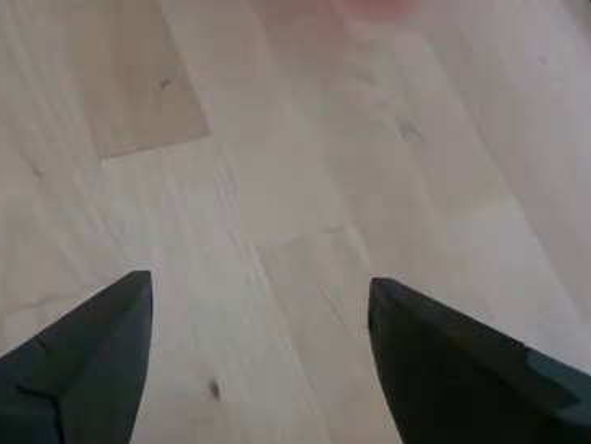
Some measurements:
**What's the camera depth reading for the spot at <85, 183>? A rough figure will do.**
183 millimeters

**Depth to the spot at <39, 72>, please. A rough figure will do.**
190 millimeters

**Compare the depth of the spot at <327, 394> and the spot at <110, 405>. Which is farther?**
the spot at <327, 394>

